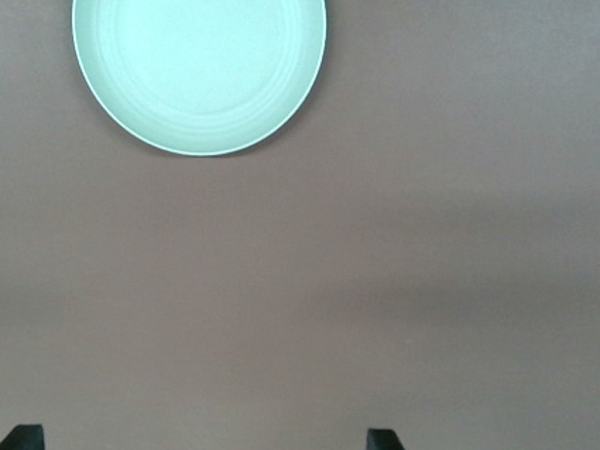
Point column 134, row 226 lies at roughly 21.4 inches from the camera.
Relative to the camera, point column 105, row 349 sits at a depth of 22.5 inches.
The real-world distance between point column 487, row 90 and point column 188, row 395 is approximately 17.3 inches.
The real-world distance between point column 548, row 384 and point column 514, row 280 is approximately 5.2 inches.
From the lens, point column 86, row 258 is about 21.6 inches away.
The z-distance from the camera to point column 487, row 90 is 21.4 inches.
